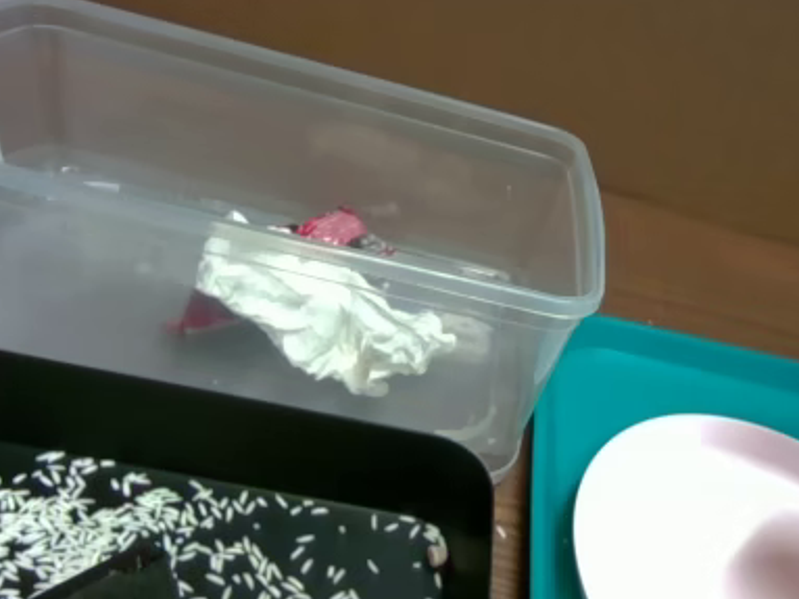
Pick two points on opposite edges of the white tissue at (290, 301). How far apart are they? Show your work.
True span ≈ 9.2 cm
Edge pixels: (205, 256), (423, 371)
Span in the image = √((423 - 205)² + (371 - 256)²) = 246 px
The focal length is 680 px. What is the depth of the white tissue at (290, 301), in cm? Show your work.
Distance from the camera = focal length · true span / span in the image = 680 · 9.2 / 246 = 25.4 cm
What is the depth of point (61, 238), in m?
0.247
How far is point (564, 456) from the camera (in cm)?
33.5
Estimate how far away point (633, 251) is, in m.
0.534
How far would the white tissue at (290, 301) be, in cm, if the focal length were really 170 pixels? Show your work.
Distance from the camera = focal length · true span / span in the image = 170 · 9.2 / 246 = 6.4 cm
